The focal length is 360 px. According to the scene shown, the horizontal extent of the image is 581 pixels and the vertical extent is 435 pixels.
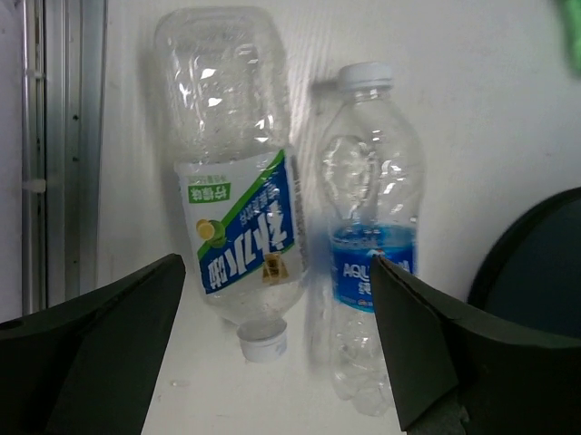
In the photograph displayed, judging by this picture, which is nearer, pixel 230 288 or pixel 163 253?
pixel 230 288

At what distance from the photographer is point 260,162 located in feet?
0.570

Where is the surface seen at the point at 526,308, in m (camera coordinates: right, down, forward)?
(0.176, 0.064, 0.262)

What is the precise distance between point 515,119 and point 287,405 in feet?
0.967

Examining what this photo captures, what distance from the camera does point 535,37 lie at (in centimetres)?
26.7

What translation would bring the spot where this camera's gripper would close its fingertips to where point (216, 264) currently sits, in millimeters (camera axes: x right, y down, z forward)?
(-32, 5, 33)

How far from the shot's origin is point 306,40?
8.96 inches

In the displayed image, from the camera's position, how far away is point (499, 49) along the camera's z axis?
0.262 meters

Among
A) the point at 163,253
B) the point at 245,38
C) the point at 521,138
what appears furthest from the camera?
the point at 521,138

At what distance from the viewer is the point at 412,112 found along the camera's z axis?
25.7 cm

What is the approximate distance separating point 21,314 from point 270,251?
0.554 ft

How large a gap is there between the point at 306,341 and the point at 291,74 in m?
0.196

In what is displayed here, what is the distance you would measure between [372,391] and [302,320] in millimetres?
71

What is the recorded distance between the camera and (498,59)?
0.866 feet

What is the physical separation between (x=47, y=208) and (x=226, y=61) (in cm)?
14.0

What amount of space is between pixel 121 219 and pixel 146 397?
141 millimetres

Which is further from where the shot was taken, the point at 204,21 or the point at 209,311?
the point at 209,311

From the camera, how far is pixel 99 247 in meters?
0.227

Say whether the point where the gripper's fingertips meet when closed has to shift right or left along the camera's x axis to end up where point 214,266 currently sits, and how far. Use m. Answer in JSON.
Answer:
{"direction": "left", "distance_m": 0.033}

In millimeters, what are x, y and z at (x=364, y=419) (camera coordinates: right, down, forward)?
(65, 174, 313)

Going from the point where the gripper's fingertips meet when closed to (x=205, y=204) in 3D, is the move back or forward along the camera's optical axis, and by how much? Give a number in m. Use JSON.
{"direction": "forward", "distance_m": 0.025}

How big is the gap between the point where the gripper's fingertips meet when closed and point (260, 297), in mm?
49

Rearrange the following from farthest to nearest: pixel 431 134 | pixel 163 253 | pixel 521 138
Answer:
pixel 521 138 → pixel 431 134 → pixel 163 253

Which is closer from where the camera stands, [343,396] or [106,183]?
[106,183]

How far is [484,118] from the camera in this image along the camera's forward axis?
0.272 meters

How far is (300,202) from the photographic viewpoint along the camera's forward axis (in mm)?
194

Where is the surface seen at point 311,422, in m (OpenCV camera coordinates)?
(0.018, 0.170, 0.300)
